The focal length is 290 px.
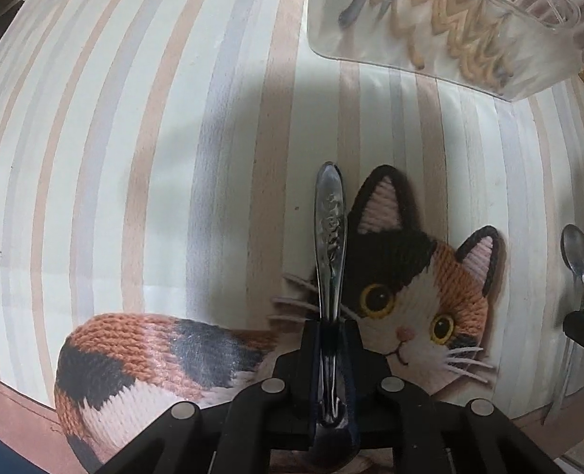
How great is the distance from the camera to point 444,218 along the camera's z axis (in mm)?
132

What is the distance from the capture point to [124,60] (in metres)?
0.135

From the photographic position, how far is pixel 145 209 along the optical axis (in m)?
0.128

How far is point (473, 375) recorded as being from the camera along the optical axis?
0.413ft

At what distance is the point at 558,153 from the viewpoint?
0.454ft

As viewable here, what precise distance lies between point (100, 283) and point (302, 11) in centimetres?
18.9

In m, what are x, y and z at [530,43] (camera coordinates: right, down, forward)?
(0.106, -0.095, 0.078)

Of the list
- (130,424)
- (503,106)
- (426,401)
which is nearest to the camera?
(426,401)

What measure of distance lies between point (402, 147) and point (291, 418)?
0.420 feet

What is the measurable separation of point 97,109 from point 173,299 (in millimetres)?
120

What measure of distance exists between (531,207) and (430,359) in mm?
114

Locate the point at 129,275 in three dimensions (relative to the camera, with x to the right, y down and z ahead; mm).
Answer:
(-80, 18, 126)

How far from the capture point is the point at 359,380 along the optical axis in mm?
73

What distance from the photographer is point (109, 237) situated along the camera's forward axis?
12.7 cm

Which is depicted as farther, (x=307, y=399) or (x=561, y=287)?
(x=561, y=287)

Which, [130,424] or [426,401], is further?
[130,424]

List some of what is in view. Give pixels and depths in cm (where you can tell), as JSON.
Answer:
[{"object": "striped tablecloth", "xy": [133, 144], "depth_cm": 13.1}, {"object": "clear plastic organizer tray", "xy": [561, 43]}, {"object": "metal utensil", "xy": [331, 234], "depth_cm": 12.4}]

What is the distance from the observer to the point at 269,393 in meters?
0.069
